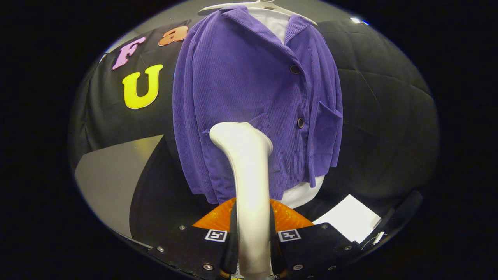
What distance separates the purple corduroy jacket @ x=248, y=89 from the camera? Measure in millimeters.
around 199 millimeters
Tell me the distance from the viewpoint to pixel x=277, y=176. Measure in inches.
around 10 inches
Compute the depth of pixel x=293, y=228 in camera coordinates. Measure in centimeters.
around 7 centimeters
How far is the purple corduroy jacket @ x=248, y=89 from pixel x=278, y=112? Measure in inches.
around 3 inches
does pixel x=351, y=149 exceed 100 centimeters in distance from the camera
nope
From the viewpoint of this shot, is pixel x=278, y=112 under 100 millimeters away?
nope
